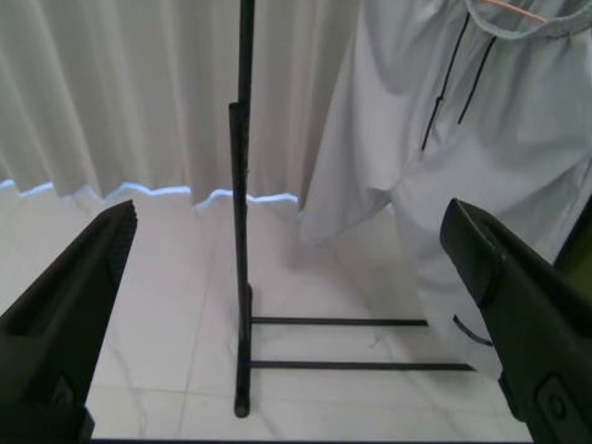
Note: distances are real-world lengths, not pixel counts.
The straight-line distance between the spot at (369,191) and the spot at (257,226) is seventy-eight centimetres.
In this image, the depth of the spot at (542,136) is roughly fifty-nine centimetres.
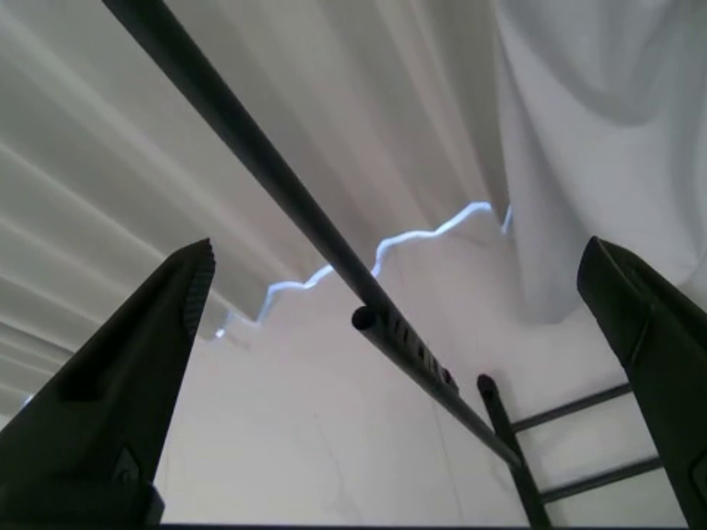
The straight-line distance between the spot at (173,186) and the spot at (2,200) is thirty-five centimetres.
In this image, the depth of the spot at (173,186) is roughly one hundred twelve centimetres.
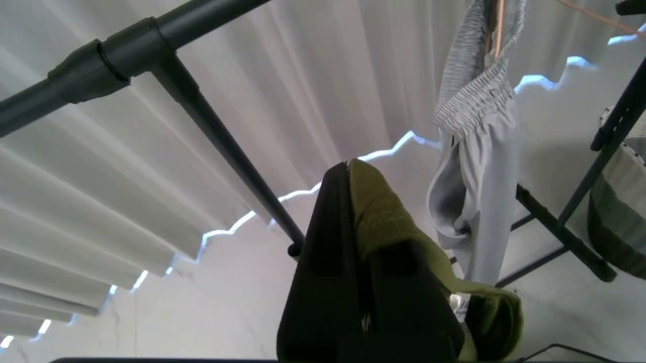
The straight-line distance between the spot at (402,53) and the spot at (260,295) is one hundred eight centimetres.
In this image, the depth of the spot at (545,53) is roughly one hundred thirty-eight centimetres.
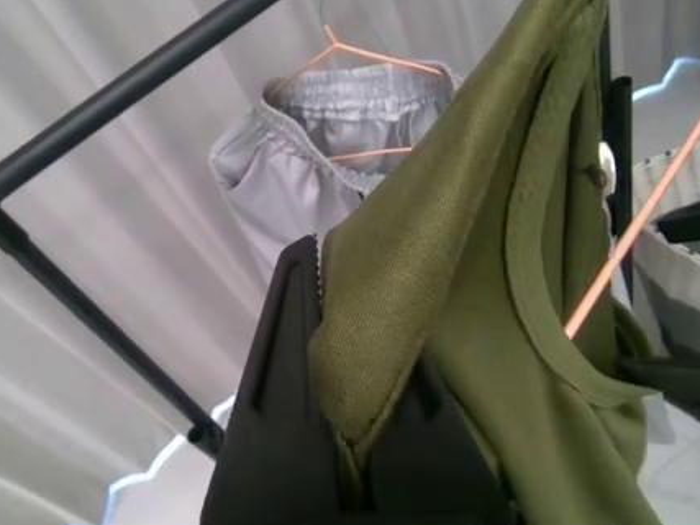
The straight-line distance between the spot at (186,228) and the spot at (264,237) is sixty-two centimetres.
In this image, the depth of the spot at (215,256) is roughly one hundred thirty-four centimetres.
